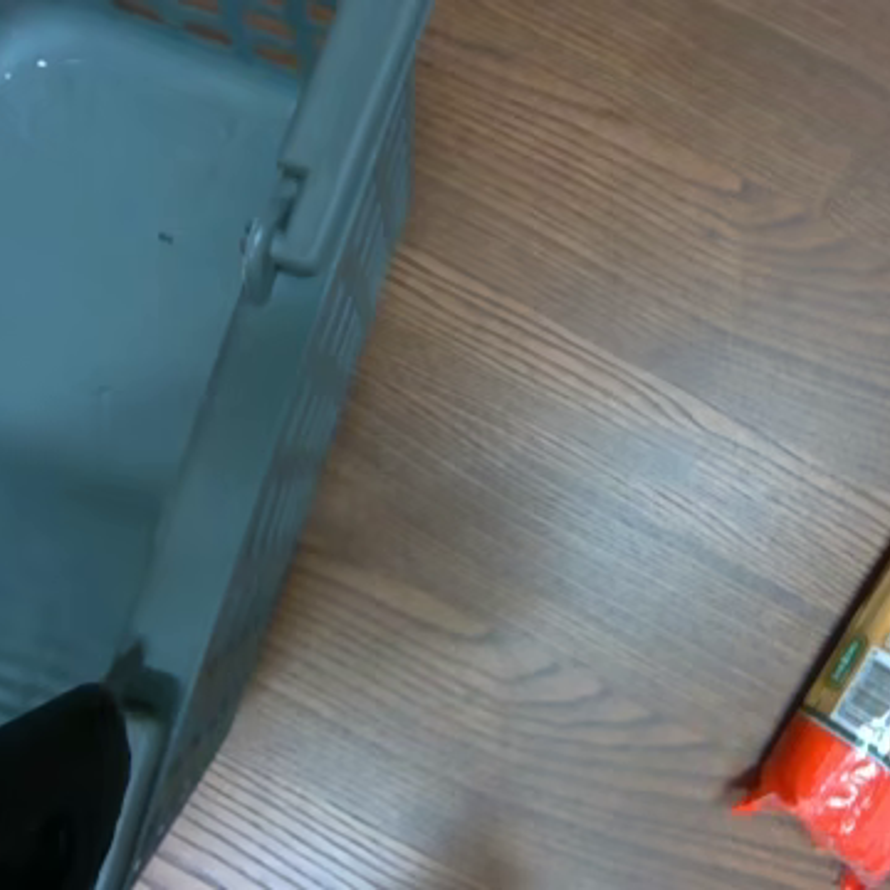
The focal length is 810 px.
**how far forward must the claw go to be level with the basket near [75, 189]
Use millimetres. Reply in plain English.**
The along-axis distance from the fingertips to the basket near [75, 189] works out to 358 mm.

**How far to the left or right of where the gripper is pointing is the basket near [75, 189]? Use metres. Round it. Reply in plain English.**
Relative to the jaws, the side-to-side position of the basket near [75, 189] is 0.24 m to the left.

